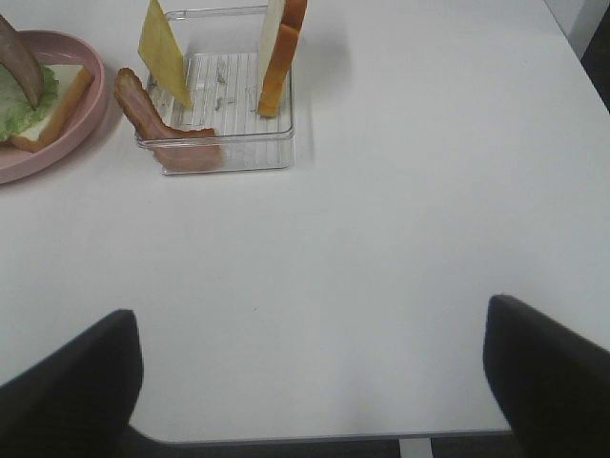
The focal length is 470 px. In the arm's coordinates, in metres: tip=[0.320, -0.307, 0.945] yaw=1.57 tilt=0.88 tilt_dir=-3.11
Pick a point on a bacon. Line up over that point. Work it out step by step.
Bacon: pixel (17, 57)
Going straight down, the gripper lands at: (311, 425)
Gap right in the image ≈ -0.258 m
Gap up in the image ≈ 0.303 m
Image right, in the arm's axes = (cos(yaw), sin(yaw)) = (cos(1.57), sin(1.57)) = (0.001, 1.000)
Image up, in the arm's axes = (-sin(yaw), cos(yaw)) = (-1.000, 0.001)
Move = gap right × image right + gap up × image up = -0.258 × (0.001, 1.000) + 0.303 × (-1.000, 0.001) = (-0.303, -0.258) m
Target = tip + move = (0.320, -0.307) + (-0.303, -0.258) = (0.017, -0.565) m
Distance to move = √((-0.303)² + (-0.258)²) = 0.398 m
Already lined up (within 0.02 m)? 0.398 ≥ 0.02, so no
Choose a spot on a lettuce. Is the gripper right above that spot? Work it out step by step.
Lettuce: pixel (17, 116)
Going straight down, the gripper lands at: (311, 425)
Gap right in the image ≈ -0.268 m
Gap up in the image ≈ 0.267 m
Image right, in the arm's axes = (cos(yaw), sin(yaw)) = (cos(1.57), sin(1.57)) = (0.001, 1.000)
Image up, in the arm's axes = (-sin(yaw), cos(yaw)) = (-1.000, 0.001)
Move = gap right × image right + gap up × image up = -0.268 × (0.001, 1.000) + 0.267 × (-1.000, 0.001) = (-0.267, -0.268) m
Target = tip + move = (0.320, -0.307) + (-0.267, -0.268) = (0.053, -0.575) m
Distance to move = √((-0.267)² + (-0.268)²) = 0.378 m
Lined up (within 0.02 m)? 0.378 ≥ 0.02, so no
